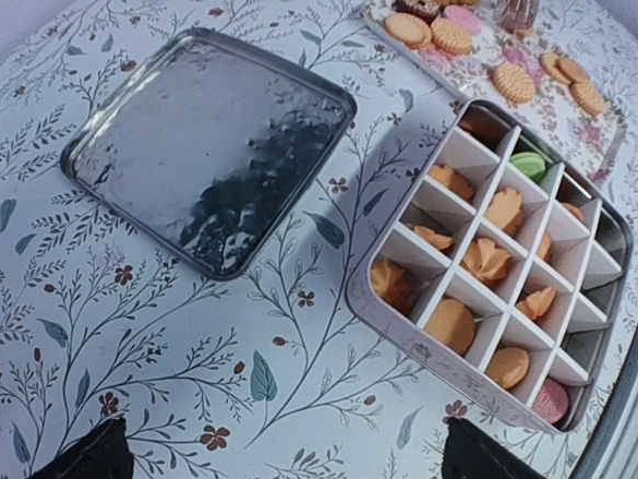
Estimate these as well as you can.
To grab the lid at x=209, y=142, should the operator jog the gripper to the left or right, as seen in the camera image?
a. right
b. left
b
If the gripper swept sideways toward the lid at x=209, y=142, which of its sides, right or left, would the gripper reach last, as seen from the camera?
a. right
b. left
b
